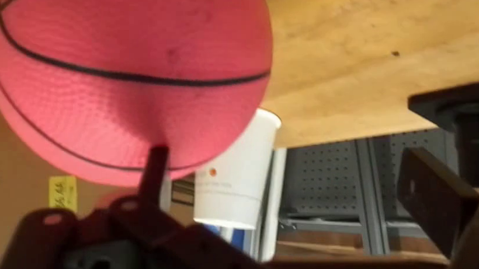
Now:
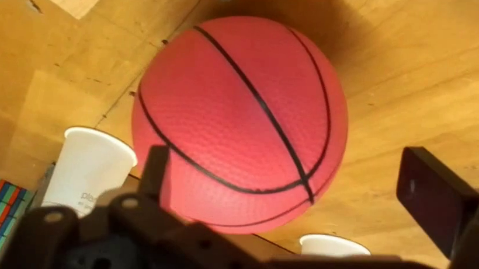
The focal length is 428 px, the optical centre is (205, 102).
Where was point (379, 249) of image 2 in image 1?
[291, 114]
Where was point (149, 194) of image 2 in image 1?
on the gripper
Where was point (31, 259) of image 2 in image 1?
on the gripper
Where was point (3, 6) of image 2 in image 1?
out of view
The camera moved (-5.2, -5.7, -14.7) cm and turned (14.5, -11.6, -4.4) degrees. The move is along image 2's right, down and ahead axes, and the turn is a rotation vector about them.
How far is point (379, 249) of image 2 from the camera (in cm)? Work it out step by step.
In image 1: (291, 114)
Lens distortion: small
Without the rotation = (291, 114) rotated by (-14.5, 11.6, 4.4) degrees = (387, 242)
Shift in x = 387 - 379 = 8 px, too small to triangulate
Estimated depth ≈ 51.4 cm
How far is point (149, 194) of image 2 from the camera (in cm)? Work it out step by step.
In image 1: it moves with the camera, so can't triangulate
Estimated depth ≈ 12.4 cm
